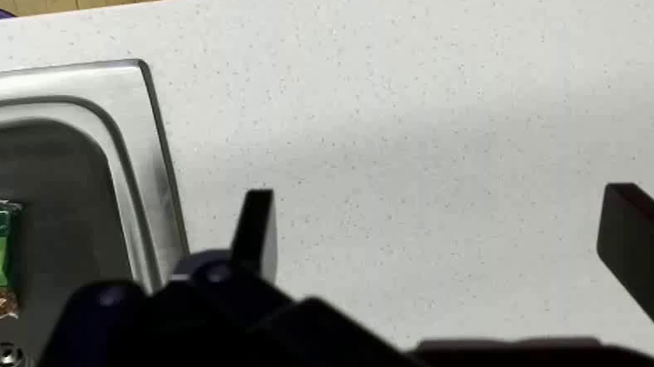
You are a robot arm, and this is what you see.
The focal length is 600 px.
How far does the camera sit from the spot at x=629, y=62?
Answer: Roughly 23.3 in from the viewpoint.
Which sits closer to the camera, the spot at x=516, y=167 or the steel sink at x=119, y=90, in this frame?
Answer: The steel sink at x=119, y=90 is nearer the lens.
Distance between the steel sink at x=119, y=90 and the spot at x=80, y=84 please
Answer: Straight line: 1.1 in.
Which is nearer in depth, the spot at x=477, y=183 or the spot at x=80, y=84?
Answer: Looks like the spot at x=80, y=84.
